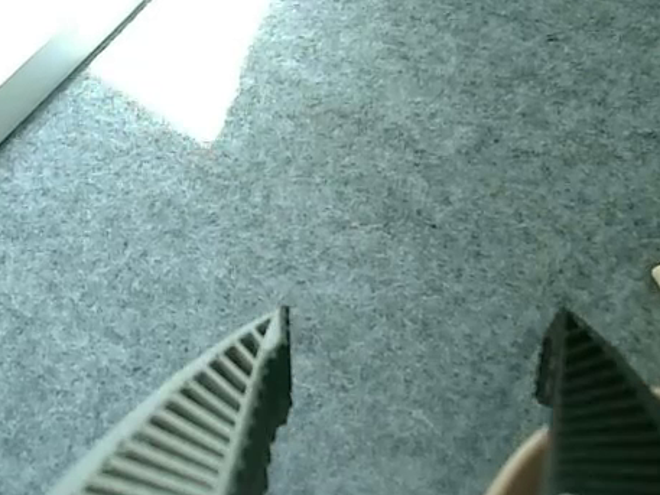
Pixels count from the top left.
Operator: If you measured straight from the spot at pixel (123, 49) to the spot at pixel (188, 243) with a ruler, what would you get?
Robot: about 11.1 cm
Operator: Tell me how far it is between the spot at pixel (179, 150) and the spot at pixel (332, 319).
Robot: about 10.0 cm
Operator: Length of the straight line joining the spot at pixel (415, 116) and the spot at pixel (153, 225)?
Robot: about 11.2 cm
Operator: Between the spot at pixel (123, 49) and the spot at pixel (111, 355), which is at greater depth?
Robot: the spot at pixel (123, 49)
Operator: What is the depth value of the spot at pixel (415, 116)?
Robot: about 26.1 cm
Operator: From the camera, how far is the spot at pixel (188, 243)?
Robot: about 24.9 cm
Operator: Estimate how far from the lens the spot at pixel (153, 225) is.
Robot: about 25.5 cm
